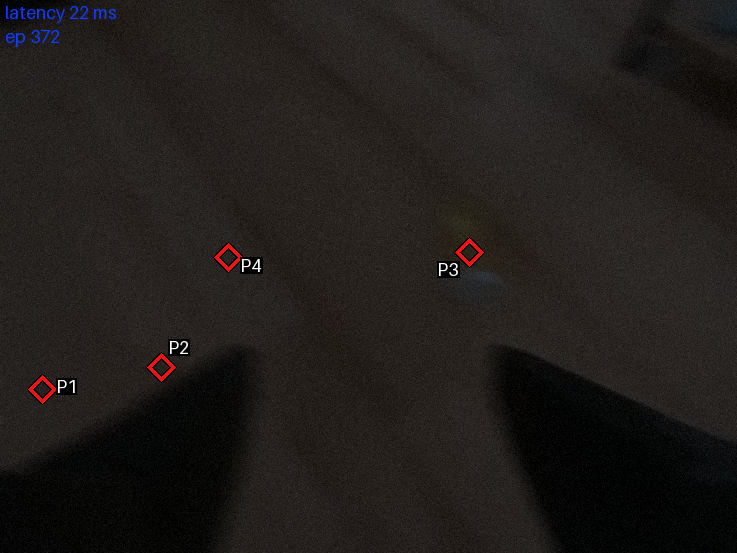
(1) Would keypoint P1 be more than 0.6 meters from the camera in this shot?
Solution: no
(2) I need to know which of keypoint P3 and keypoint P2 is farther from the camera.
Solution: keypoint P3
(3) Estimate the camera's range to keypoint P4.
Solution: 0.312 meters
